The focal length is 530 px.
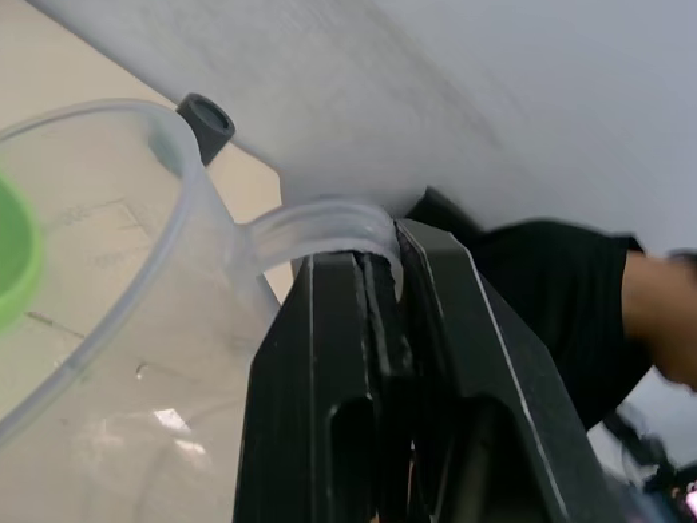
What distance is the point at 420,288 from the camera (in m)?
0.070

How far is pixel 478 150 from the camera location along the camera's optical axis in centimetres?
75.3

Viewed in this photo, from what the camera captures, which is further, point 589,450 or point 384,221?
point 384,221

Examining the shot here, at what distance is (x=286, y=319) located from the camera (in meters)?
0.067

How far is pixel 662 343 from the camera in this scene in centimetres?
84.5

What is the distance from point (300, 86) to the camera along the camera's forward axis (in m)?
0.642

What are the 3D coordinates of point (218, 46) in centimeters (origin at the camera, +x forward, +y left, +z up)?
(59.2, 14.8, 24.6)

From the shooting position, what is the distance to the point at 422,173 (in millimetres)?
761

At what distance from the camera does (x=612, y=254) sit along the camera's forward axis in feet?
2.662

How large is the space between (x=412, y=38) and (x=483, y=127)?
0.555 feet

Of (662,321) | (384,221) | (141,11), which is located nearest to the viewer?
(384,221)

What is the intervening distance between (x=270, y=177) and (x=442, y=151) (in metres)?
0.243

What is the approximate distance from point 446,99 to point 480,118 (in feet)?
0.201

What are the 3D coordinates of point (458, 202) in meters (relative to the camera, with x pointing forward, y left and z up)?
(0.805, -0.164, 0.089)

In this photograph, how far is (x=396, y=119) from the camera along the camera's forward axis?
27.49 inches

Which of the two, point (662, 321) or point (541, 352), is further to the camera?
point (662, 321)

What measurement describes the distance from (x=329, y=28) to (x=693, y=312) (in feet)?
2.241

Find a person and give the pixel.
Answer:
(587, 296)
